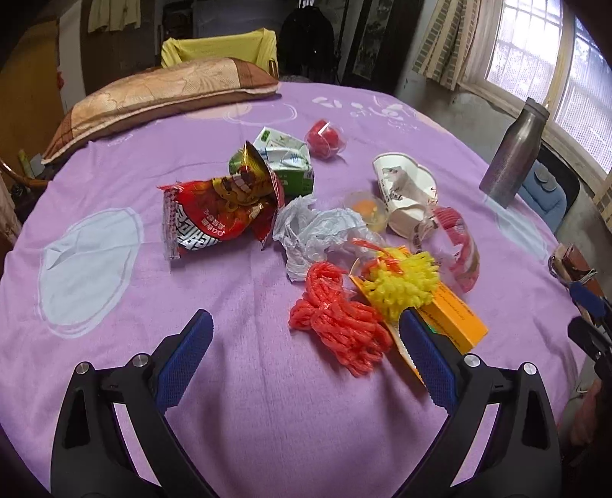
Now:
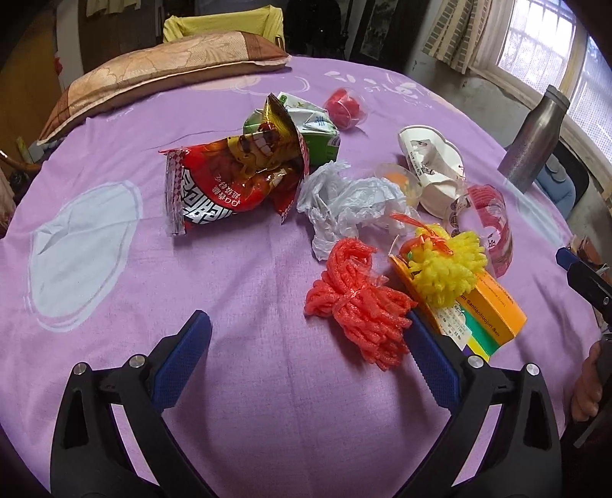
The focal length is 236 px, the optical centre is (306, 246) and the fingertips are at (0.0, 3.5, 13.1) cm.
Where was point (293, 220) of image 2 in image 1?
[271, 246]
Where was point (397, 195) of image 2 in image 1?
[358, 223]
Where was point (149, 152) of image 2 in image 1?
[149, 180]
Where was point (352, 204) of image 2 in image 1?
[318, 232]
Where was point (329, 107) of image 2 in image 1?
[310, 138]
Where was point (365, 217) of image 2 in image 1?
[329, 243]
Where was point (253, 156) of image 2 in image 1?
[234, 193]
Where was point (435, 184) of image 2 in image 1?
[402, 209]
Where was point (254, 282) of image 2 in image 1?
[236, 298]
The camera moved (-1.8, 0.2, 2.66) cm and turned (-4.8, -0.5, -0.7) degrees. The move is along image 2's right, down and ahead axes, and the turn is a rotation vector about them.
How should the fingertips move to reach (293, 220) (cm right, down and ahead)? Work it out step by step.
Match in image 1: (271, 246)
Lens distortion: small
Without the rotation = (271, 246) rotated by (4.8, 0.5, 0.7) degrees = (273, 226)
Parallax in x = 273 - 293 = -20 px
Pixels from centre = 273 - 306 = -33 px
Depth = (focal length * move right - pixels from centre * move ahead) / parallax = (236 * (-1.8) - (-33) * 2.66) / (-20) = (-424.8 - (-87.78)) / (-20) = -337.02 / (-20) = 16.9 cm
Right of the camera = (x - centre x) * depth / focal length = (293 - 306) * 16.9 / 236 = -0.9 cm
Down from the camera = (y - centre y) * depth / focal length = (220 - 246) * 16.9 / 236 = -1.9 cm
From the fingertips = (right, down, depth) - fingertips = (-0.9, -1.9, 16.9) - (0.0, 3.5, 13.1) = (-0.9, -5.4, 3.8) cm
If I closed now, would that point be between the fingertips? no
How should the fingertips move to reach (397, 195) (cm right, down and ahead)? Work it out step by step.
Match in image 1: (358, 223)
Lens distortion: too large to triangulate
Estimated depth ≈ 14.0 cm
Right of the camera ≈ 5.8 cm
Down from the camera ≈ -3.2 cm
From the fingertips = (right, down, depth) - fingertips = (5.8, -3.2, 14.0) - (0.0, 3.5, 13.1) = (5.8, -6.7, 0.9) cm
If I closed now, would that point be between the fingertips? no
